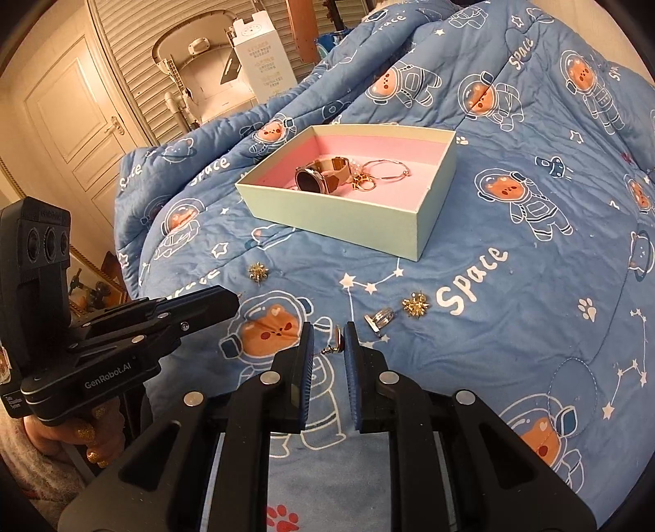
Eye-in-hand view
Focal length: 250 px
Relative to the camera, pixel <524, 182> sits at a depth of 8.1 in.
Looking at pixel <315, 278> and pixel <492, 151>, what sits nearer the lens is pixel <315, 278>.
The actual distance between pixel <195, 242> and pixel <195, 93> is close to 48.7 in.
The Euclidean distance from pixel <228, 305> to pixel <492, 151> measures 13.5 in.
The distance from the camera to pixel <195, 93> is 38.1 in.
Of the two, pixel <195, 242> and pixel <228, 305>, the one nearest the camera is pixel <228, 305>.
